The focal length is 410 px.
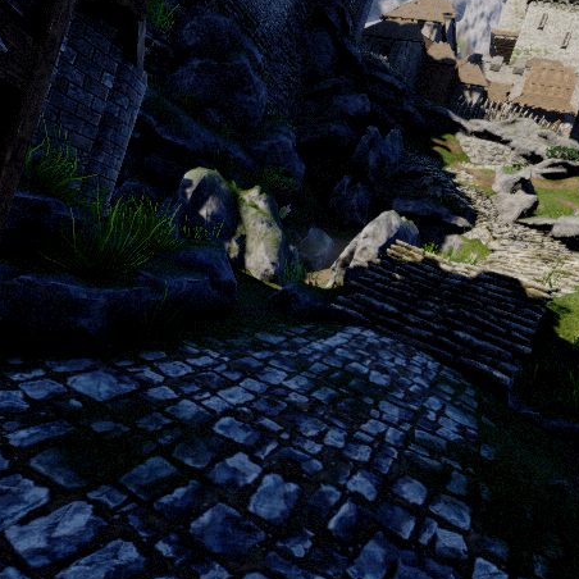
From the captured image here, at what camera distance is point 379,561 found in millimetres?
2582

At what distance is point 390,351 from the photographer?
6.46m

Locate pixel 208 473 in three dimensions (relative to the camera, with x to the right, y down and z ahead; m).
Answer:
(-0.54, 1.26, 2.91)

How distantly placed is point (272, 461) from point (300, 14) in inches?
1124

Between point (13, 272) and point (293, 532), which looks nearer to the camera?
point (293, 532)

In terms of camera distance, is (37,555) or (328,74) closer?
(37,555)

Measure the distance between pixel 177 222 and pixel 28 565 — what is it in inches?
390

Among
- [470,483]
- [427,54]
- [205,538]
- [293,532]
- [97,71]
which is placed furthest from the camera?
[427,54]

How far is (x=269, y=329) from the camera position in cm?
637

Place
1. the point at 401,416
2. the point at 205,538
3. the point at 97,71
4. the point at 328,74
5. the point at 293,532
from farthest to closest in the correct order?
the point at 328,74
the point at 97,71
the point at 401,416
the point at 293,532
the point at 205,538

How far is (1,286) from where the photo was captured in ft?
11.8

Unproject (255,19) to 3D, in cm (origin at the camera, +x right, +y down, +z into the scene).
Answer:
(-173, -1431, 2162)

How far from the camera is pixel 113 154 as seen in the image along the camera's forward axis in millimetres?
6903

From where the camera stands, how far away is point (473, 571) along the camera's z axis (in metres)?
2.57

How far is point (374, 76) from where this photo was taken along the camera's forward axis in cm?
2930

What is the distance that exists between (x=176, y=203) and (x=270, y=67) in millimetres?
16241

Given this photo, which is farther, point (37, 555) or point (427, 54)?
point (427, 54)

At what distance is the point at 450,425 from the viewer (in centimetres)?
452

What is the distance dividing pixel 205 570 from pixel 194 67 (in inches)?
688

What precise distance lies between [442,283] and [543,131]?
96.4 feet

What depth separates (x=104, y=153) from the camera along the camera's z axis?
21.9 feet

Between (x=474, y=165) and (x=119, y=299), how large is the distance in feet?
105

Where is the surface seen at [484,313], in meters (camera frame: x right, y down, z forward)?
(4.06, 0.49, 8.15)
